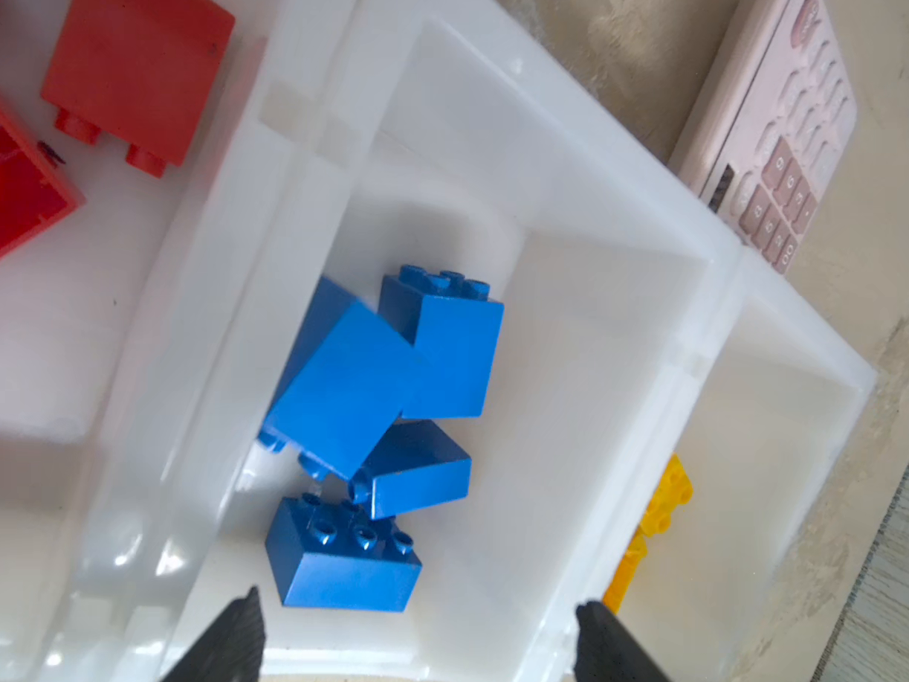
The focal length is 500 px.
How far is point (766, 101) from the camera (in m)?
0.21
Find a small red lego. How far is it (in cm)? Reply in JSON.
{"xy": [145, 34], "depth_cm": 12.0}
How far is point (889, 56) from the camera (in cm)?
28.4
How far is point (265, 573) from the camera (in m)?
0.17
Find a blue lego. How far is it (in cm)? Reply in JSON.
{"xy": [343, 561], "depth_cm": 16.5}
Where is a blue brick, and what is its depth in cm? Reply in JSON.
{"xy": [353, 372], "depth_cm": 13.1}
